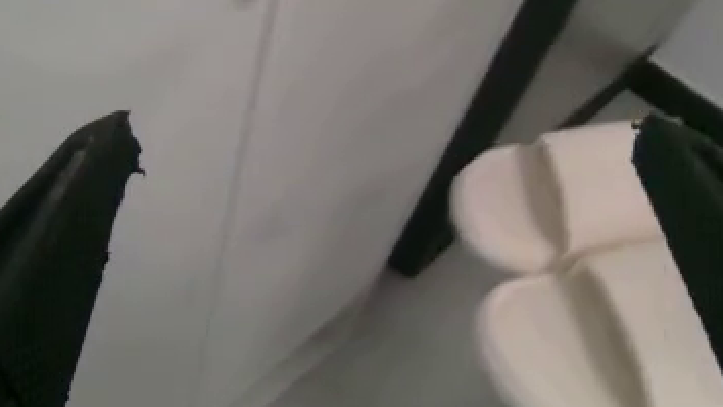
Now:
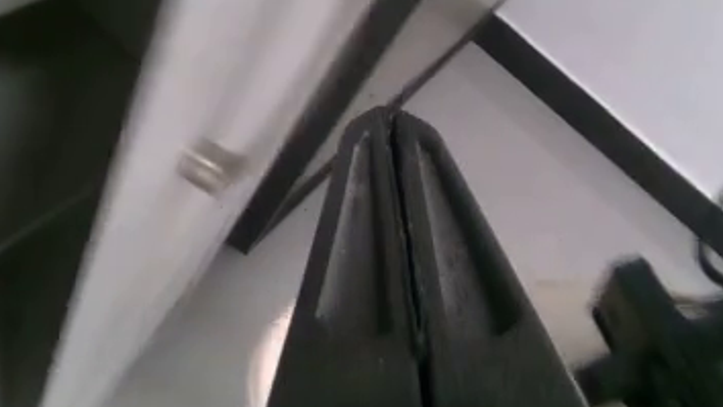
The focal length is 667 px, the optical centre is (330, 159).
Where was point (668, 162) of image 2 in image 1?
out of view
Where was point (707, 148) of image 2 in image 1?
out of view
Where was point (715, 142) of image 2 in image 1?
out of view
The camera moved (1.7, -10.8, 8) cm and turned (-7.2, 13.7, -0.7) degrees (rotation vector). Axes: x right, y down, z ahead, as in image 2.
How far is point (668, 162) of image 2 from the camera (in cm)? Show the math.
In image 1: out of view, so can't triangulate
Estimated depth ≈ 133.2 cm
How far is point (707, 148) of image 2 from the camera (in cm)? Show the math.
In image 1: out of view, so can't triangulate
Estimated depth ≈ 127.6 cm
